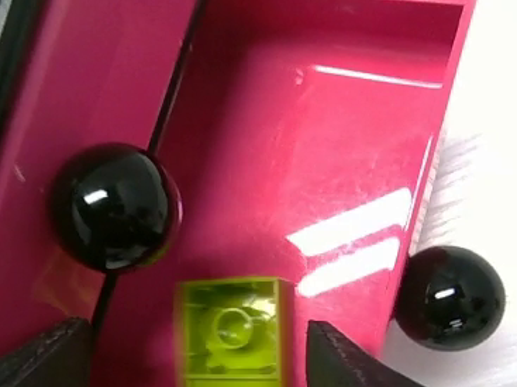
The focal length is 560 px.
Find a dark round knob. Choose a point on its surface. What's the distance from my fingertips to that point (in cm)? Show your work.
Where the fingertips would meet: pixel (194, 332), depth ≈ 14.9 cm
Dark round knob: pixel (448, 307), depth ≈ 15.3 cm
Ahead = object depth - fingertip depth = 15.3 - 14.9 = 0.4 cm
Right of the fingertips ≈ 7.0 cm
Down from the fingertips ≈ -0.6 cm
Straight-line distance = sqrt(ahead^2 + right^2 + down^2) = sqrt(0.4^2 + 7.0^2 + (-0.6)^2) = 7.0 cm
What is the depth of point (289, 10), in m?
0.18
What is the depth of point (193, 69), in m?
0.20
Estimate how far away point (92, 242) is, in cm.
12.4
